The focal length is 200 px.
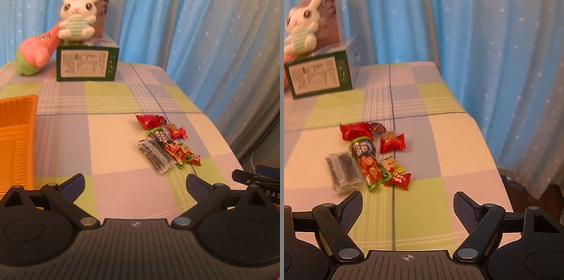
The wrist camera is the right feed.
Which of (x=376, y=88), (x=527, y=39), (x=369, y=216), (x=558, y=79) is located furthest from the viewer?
(x=558, y=79)

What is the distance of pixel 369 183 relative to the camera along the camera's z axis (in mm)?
292

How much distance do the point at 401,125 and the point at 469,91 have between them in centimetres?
57.5

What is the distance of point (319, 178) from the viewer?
1.019 ft

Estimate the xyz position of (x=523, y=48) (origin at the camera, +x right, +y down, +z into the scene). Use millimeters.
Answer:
(420, -380, 712)

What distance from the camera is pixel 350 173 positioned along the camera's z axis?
0.300 meters

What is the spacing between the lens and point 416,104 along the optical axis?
0.489 meters

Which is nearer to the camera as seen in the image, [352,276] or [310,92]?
[352,276]

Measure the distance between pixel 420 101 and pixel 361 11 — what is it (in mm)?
473

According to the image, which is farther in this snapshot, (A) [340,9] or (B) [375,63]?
(B) [375,63]

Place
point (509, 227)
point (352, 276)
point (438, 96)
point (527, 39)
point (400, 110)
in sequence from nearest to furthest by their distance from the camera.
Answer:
point (352, 276), point (509, 227), point (400, 110), point (438, 96), point (527, 39)

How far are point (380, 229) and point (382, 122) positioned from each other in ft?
0.807

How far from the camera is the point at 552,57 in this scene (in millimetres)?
698

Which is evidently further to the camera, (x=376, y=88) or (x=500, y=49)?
(x=500, y=49)

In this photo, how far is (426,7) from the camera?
0.620m

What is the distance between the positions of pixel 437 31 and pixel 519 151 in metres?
0.784

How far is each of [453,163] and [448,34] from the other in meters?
0.607

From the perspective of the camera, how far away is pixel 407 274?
0.155ft

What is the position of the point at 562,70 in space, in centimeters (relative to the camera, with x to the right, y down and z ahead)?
(62.7, -31.2, 71.6)

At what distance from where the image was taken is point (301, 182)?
0.986 feet

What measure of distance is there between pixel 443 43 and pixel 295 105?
0.594 metres

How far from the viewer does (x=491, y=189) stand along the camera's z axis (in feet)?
0.971

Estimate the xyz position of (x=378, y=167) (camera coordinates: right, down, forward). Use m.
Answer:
(-0.071, 0.043, 0.308)
